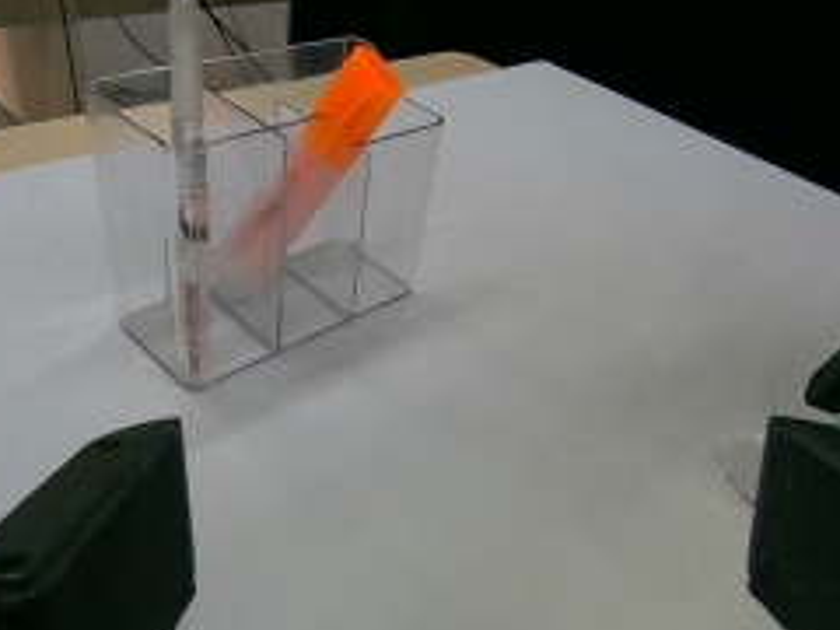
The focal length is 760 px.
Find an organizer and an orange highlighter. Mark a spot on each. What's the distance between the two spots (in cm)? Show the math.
Organizer: pixel (337, 271), depth ~ 31.7 cm
Orange highlighter: pixel (358, 99), depth ~ 27.4 cm
Offset in the image plane ~ 5.6 cm
Depth offset = 31.7 - 27.4 = 4.3 cm
Distance = sqrt(offset in the image plane**2 + depth offset**2) = sqrt(5.6**2 + 4.3**2) = 7.1 cm
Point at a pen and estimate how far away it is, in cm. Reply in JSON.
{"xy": [187, 152], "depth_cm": 23.2}
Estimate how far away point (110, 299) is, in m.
0.34
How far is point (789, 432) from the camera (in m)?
0.09
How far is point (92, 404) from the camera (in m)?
0.29
